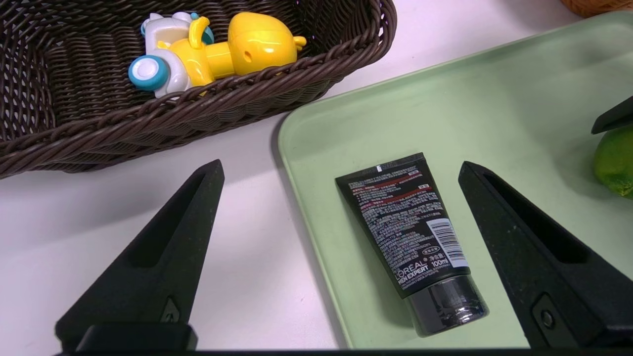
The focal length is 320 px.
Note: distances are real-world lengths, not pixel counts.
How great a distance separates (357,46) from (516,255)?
0.487 ft

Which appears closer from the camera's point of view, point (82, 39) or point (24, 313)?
point (24, 313)

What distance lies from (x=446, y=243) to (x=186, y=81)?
21.3cm

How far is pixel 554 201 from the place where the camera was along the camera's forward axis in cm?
26.0

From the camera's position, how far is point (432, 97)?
0.290m

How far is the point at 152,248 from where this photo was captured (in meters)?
0.079

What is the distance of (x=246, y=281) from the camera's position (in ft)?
0.794

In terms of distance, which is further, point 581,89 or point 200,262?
point 581,89

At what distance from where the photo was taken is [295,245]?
25.0cm

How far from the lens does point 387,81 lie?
0.931ft

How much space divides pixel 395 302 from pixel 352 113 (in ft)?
0.522

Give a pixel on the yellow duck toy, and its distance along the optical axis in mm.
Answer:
(217,49), 240 mm

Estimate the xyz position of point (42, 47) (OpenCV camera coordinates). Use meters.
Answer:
(-0.245, -0.119, 0.283)

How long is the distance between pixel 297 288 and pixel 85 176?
0.202m

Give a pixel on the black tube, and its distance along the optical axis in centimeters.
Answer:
[410,238], 21.6 centimeters

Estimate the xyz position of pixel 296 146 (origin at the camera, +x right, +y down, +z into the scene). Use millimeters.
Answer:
(-16, -29, 273)

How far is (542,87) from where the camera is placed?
29.5 cm

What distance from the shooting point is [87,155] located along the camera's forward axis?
0.218m

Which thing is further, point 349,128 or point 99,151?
point 349,128
